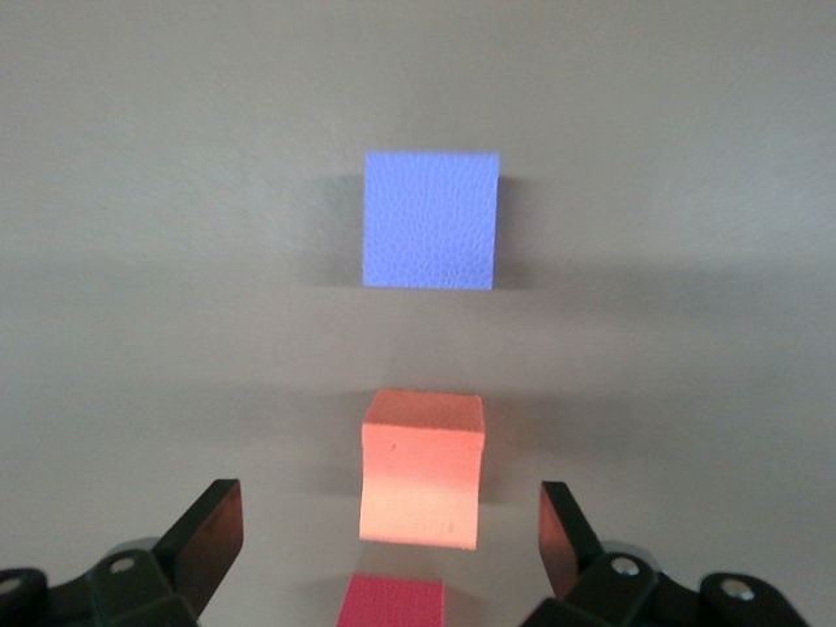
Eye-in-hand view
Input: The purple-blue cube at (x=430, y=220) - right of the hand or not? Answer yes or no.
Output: Yes
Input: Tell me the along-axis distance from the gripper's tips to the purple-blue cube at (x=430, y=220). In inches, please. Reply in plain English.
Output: Around 3.0 inches forward.
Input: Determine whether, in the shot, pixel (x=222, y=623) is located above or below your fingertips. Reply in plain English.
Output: In the shot, pixel (x=222, y=623) is below the fingertips.
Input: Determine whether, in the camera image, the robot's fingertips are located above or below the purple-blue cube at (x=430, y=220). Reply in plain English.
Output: The robot's fingertips appear below the purple-blue cube at (x=430, y=220) in the camera image.
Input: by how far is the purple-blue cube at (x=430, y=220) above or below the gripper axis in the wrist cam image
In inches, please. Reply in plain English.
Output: Jog 4.0 inches up.
